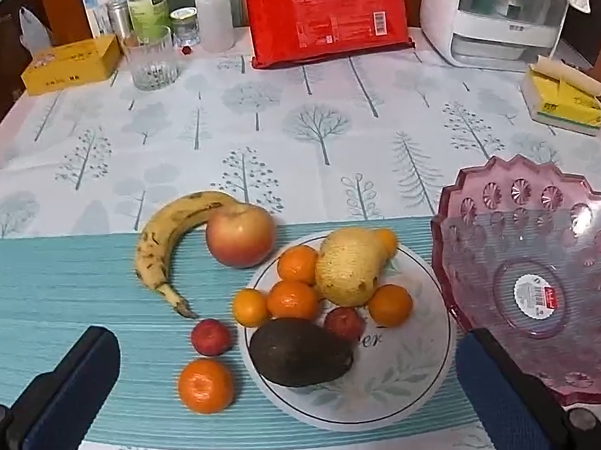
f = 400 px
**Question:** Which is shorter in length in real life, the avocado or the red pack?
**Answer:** avocado

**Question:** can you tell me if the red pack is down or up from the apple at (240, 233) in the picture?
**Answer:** up

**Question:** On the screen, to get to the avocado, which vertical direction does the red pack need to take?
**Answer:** down

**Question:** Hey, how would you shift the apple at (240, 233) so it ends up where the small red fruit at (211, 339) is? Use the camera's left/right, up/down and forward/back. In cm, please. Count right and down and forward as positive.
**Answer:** [-2, 9, -4]

